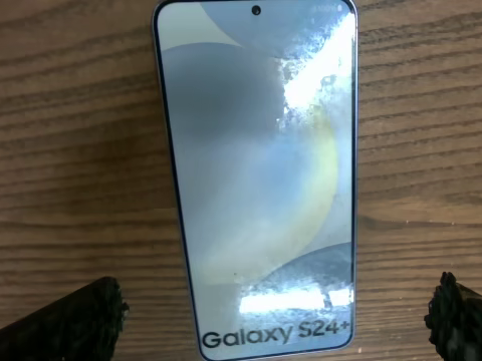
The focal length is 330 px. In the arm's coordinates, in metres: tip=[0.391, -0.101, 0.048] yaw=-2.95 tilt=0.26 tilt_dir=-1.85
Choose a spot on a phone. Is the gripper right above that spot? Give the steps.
Phone: at (258, 56)
Where the gripper would land: (267, 235)
Error right in the picture ≈ -0.003 m
Error up in the picture ≈ 0.072 m
Picture right, in the arm's axes = (cos(yaw), sin(yaw)) = (cos(-2.95), sin(-2.95)) = (-0.982, -0.190)
Picture up, in the arm's axes = (-sin(yaw), cos(yaw)) = (0.190, -0.982)
Move = error right · picture right + error up · picture up = -0.003 · (-0.982, -0.190) + 0.072 · (0.190, -0.982) = (0.017, -0.070) m
New position = tip + move = (0.391, -0.101) + (0.017, -0.070) = (0.408, -0.171) m
Distance to move = √(0.017² + (-0.070)²) = 0.072 m
Lined up (within 0.02 m)? 0.072 ≥ 0.02, so no
